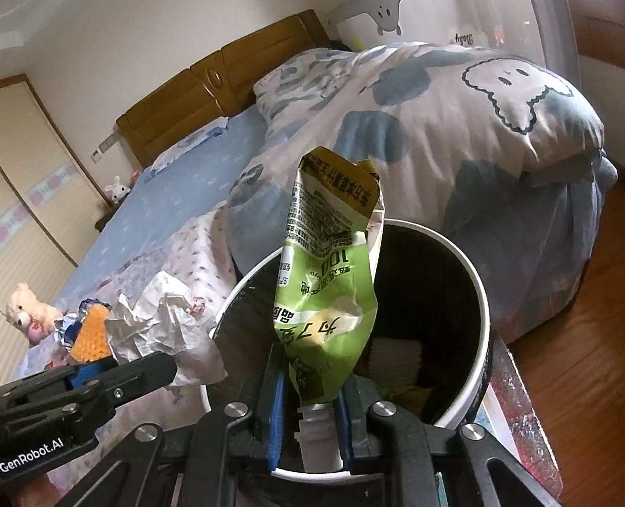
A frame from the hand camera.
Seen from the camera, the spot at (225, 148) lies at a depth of 129 cm.
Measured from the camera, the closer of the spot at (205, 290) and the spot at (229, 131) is the spot at (205, 290).
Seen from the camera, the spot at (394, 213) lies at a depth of 31 cm.
